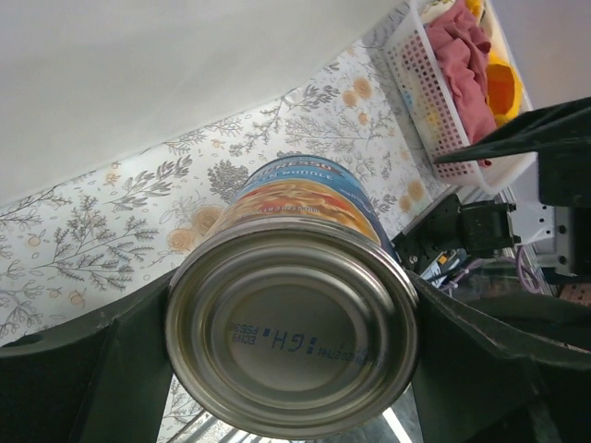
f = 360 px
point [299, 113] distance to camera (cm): 53.2
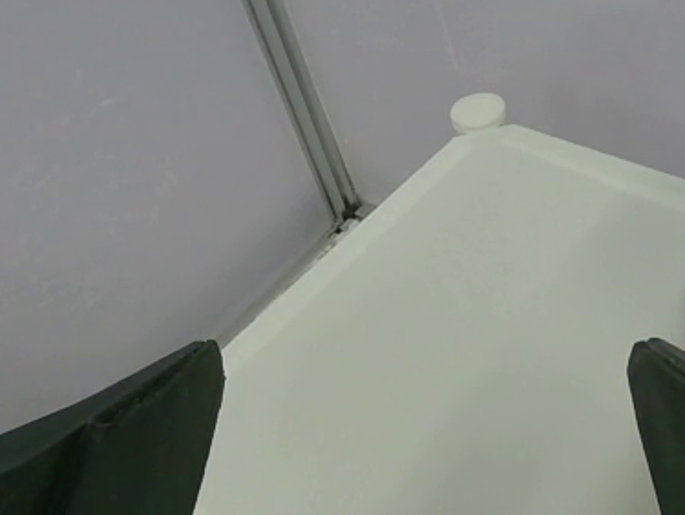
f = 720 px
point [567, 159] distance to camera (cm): 40.3
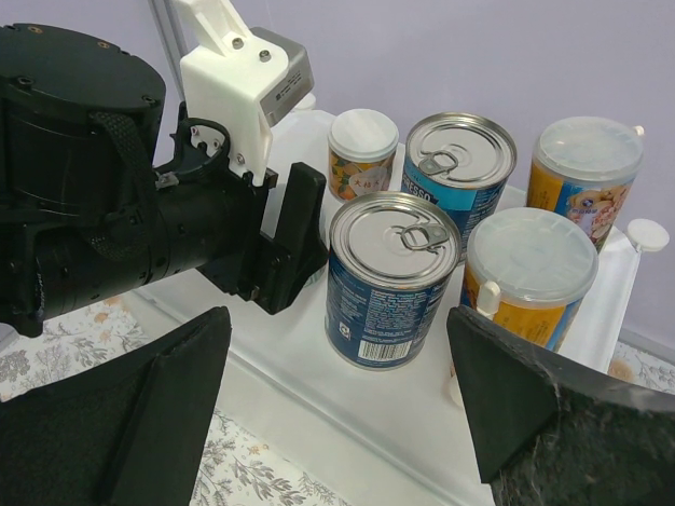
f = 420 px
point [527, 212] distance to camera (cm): 23.8
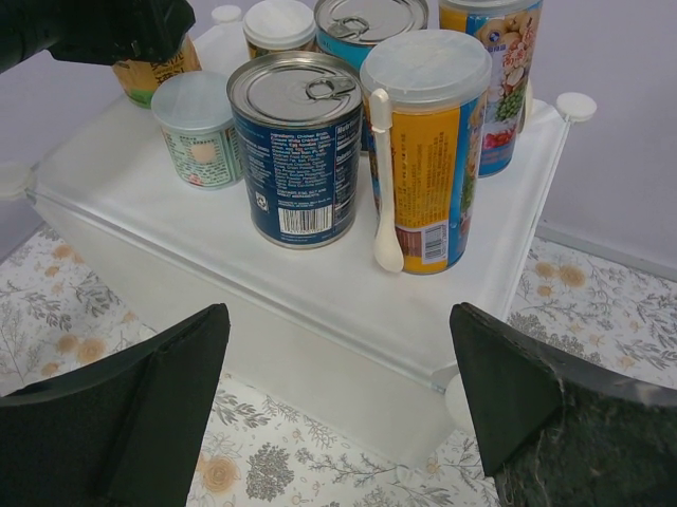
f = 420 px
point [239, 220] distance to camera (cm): 33.2
